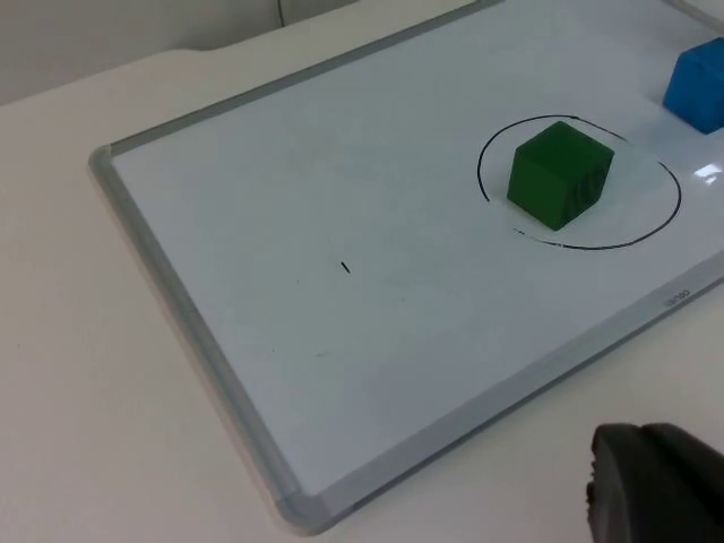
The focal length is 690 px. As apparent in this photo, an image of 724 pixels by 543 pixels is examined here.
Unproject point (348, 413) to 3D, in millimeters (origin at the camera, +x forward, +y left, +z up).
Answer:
(429, 11, -80)

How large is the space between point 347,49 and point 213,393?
15.83 inches

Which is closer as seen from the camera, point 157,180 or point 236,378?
point 236,378

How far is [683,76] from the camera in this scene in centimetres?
57.0

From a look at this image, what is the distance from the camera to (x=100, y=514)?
1.303ft

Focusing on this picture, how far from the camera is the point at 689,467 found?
10.0cm

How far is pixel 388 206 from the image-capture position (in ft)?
1.780

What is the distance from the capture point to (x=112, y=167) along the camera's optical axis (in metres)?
0.592

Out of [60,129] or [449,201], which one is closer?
[449,201]

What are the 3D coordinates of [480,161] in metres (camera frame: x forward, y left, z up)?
(0.570, -0.093, 0.101)

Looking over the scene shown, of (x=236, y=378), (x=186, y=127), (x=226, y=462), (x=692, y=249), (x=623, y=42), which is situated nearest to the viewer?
(x=226, y=462)

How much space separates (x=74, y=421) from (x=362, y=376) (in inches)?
7.17

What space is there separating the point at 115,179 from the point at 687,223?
0.452 meters

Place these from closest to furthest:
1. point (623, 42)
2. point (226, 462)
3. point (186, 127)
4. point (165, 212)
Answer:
point (226, 462)
point (165, 212)
point (186, 127)
point (623, 42)

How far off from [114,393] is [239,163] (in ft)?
0.743

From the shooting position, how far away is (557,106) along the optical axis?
0.610m

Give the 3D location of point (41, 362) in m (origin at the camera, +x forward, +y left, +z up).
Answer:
(0.467, 0.217, -0.053)

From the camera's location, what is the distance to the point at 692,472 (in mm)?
99

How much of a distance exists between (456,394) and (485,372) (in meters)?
0.025

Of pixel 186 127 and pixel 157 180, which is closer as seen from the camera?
pixel 157 180

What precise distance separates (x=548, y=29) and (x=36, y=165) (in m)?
0.494

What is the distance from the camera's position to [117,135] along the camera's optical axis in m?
0.622

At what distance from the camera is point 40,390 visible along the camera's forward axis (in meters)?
0.453
